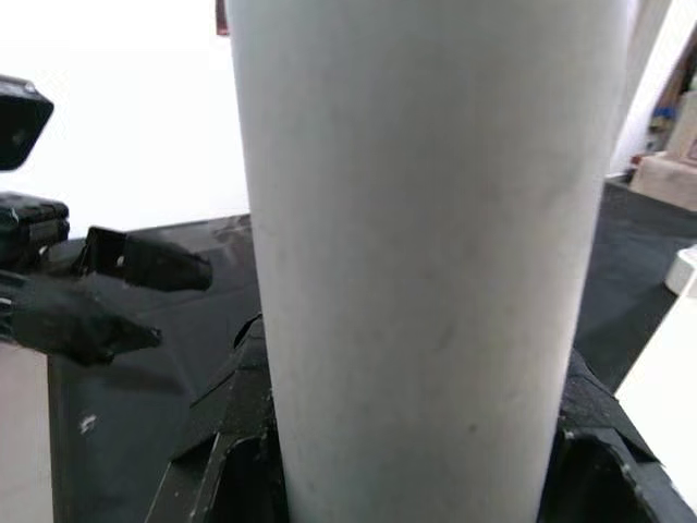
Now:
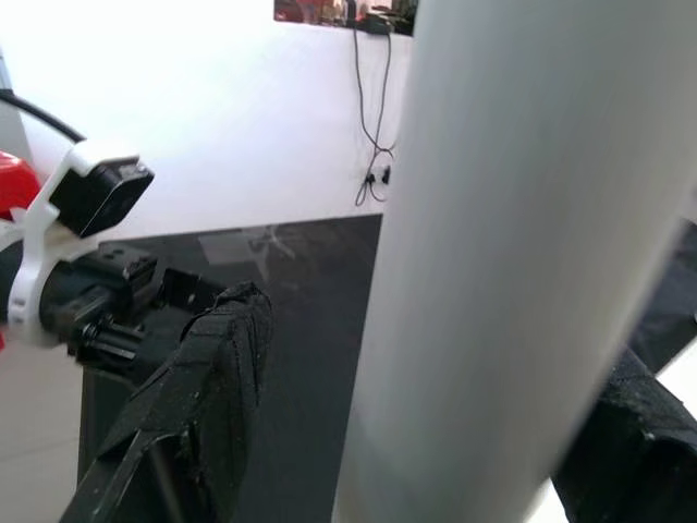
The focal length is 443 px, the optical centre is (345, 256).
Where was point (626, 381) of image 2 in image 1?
on the gripper
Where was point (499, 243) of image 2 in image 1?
out of view
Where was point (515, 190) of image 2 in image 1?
out of view
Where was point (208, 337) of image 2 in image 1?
on the gripper
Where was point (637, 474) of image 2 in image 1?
on the gripper
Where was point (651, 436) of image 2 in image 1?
on the gripper
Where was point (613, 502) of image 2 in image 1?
on the gripper
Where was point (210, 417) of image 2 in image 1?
on the gripper
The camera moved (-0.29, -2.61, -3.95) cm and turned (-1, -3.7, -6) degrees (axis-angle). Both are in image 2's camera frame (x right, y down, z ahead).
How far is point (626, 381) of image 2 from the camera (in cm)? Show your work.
In image 1: it moves with the camera, so can't triangulate
Estimated depth ≈ 6.8 cm
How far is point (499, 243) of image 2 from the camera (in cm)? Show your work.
In image 1: out of view, so can't triangulate
Estimated depth ≈ 5.4 cm
